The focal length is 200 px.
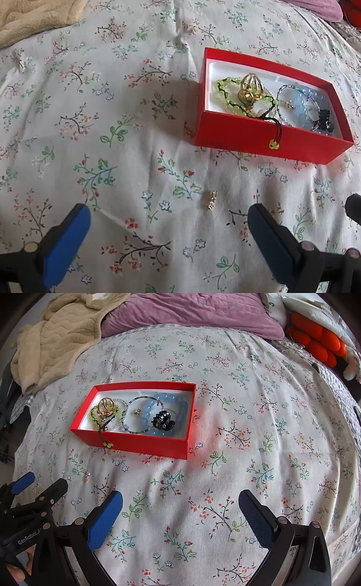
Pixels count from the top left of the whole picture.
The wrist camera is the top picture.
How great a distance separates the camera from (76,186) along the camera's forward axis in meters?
0.165

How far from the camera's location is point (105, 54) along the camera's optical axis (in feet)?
0.840

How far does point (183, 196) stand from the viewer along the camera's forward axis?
0.559 feet

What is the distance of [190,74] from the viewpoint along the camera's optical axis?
0.794 feet

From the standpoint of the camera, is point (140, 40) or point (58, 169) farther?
point (140, 40)

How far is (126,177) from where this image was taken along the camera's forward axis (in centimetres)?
17.1

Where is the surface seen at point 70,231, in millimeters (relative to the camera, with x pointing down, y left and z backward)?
(41, 53, -77)

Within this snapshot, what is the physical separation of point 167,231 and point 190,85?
17.1cm

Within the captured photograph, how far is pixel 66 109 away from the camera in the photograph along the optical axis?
20.9 cm

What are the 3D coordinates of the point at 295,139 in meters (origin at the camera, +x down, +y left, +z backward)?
(-0.008, -0.110, -0.163)

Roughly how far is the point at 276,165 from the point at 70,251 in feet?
0.642

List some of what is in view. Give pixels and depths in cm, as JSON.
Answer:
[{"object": "small gold earring", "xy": [211, 201], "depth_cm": 17.2}, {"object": "gold cage charm", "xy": [251, 90], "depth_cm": 18.3}, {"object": "red box", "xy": [267, 142], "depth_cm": 17.4}]

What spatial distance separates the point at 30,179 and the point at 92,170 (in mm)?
83

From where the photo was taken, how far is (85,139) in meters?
0.187

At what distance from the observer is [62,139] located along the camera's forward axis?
189 mm

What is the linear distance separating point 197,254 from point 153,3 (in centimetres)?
39.8

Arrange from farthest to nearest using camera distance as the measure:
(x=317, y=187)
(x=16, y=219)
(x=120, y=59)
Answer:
(x=120, y=59) → (x=317, y=187) → (x=16, y=219)

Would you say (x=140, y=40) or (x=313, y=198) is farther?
(x=140, y=40)
